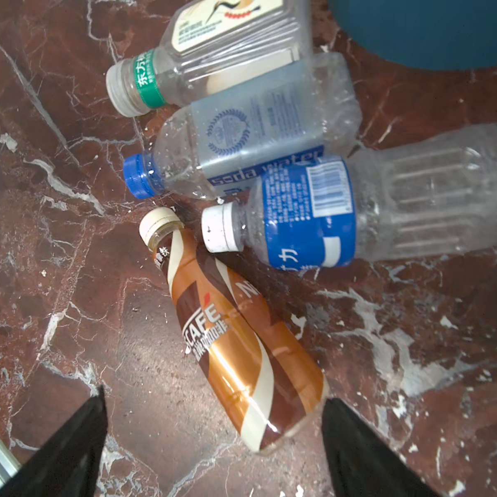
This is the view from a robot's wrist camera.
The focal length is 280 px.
To place the blue cap at 142,177 at the blue label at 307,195, the robot would have to move it horizontally to the right in the image.
The horizontal direction the blue cap at 142,177 must move in the image to reach the blue-labelled bottle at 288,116 is right.
Along the image's vertical axis, the blue label is displaced from the blue-labelled bottle in this direction: down.
